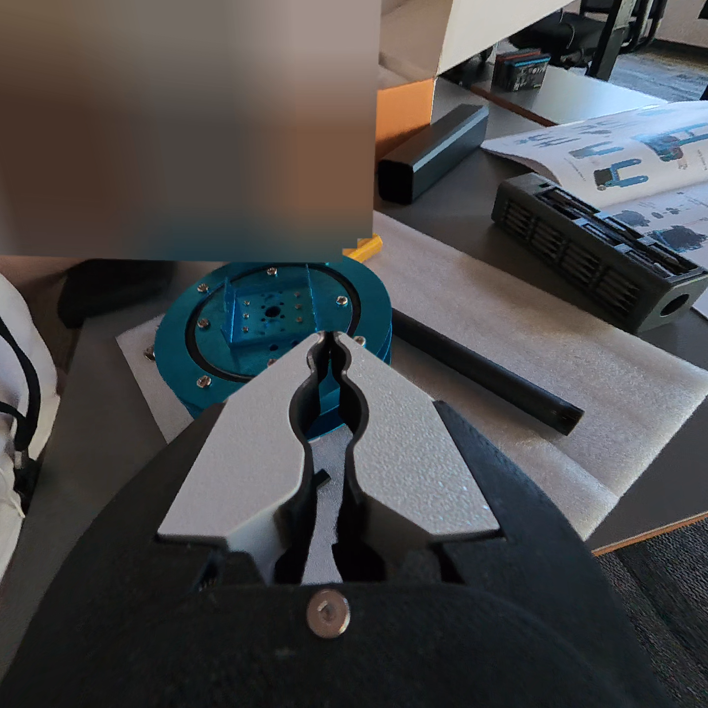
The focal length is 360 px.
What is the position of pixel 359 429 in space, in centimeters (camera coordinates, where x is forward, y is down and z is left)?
(8.7, 1.9, -0.1)

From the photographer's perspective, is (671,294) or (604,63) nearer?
(671,294)

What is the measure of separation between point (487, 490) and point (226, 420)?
0.061 metres

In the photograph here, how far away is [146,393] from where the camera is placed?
249 millimetres

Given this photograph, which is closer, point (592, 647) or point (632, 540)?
point (592, 647)

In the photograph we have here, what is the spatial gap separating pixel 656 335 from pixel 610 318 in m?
0.028

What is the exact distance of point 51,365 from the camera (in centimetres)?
26.4

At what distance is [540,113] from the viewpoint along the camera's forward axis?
21.30 inches

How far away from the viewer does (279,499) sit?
68 mm

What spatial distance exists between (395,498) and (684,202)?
428 mm

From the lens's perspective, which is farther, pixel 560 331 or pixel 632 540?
pixel 560 331

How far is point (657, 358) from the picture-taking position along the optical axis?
0.237 metres

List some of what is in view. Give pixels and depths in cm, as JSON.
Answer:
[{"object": "black slotted bit case", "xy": [595, 257], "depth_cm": 26.7}, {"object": "open printed manual", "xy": [669, 160], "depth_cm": 37.1}, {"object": "white foam sheet", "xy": [508, 353], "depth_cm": 24.9}, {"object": "dark rectangular tube", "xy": [434, 151], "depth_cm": 39.1}]

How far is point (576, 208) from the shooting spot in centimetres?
29.8

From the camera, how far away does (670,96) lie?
7.705 feet

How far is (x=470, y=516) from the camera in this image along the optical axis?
68 mm

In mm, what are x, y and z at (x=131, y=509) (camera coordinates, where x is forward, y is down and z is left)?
(65, 30, 43)

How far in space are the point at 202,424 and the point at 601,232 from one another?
0.983 ft
